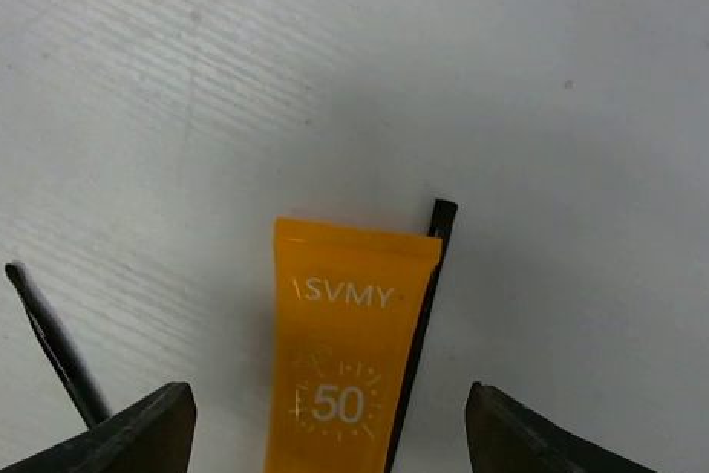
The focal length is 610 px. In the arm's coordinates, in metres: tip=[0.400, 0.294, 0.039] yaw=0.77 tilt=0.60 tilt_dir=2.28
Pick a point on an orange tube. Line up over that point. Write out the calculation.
Orange tube: at (351, 285)
Spot straight below the gripper: (326, 374)
Gap right in the picture ≈ 0.006 m
Gap up in the picture ≈ 0.023 m
Picture right, in the arm's axes = (cos(yaw), sin(yaw)) = (cos(0.77), sin(0.77)) = (0.718, 0.696)
Picture up, in the arm's axes = (-sin(yaw), cos(yaw)) = (-0.696, 0.718)
Move = gap right × picture right + gap up × picture up = 0.006 × (0.718, 0.696) + 0.023 × (-0.696, 0.718) = (-0.012, 0.021) m
New position = tip + move = (0.400, 0.294) + (-0.012, 0.021) = (0.388, 0.315) m
Distance to move = √((-0.012)² + 0.021²) = 0.024 m
Lined up already (within 0.02 m)? 0.024 ≥ 0.02, so no
